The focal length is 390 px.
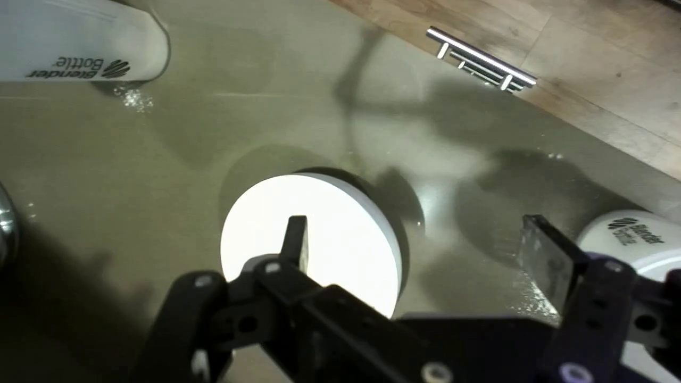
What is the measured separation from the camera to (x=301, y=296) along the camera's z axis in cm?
9.6

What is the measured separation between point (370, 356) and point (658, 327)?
3.71 inches

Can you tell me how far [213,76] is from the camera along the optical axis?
39.8 cm

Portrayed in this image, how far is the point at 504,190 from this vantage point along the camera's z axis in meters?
0.323

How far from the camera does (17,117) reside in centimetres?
51.8

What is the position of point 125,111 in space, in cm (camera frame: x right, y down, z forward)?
(-25.0, -9.3, 44.9)

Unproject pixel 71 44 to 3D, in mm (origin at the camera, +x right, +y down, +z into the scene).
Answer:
(-219, -119, 314)

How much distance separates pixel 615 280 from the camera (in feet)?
0.354

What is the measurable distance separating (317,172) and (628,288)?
297 mm

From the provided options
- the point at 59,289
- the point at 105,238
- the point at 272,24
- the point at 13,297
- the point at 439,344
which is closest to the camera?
the point at 439,344

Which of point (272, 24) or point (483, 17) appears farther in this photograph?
point (483, 17)

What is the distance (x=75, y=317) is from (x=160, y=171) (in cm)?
29.9

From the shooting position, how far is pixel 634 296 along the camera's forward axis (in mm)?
102

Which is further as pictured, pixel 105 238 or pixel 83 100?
pixel 105 238

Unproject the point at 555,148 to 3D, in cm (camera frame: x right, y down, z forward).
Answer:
(16.5, -3.4, 30.3)

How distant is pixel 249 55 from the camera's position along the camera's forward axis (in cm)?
37.8

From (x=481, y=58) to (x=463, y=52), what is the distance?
0.015 metres

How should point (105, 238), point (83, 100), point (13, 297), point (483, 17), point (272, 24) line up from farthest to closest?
point (483, 17)
point (13, 297)
point (105, 238)
point (83, 100)
point (272, 24)

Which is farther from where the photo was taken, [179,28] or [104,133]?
[104,133]

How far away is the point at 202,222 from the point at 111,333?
0.831ft

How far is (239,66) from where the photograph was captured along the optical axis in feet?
1.265

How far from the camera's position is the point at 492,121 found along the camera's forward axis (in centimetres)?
31.5

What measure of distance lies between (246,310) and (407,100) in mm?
264
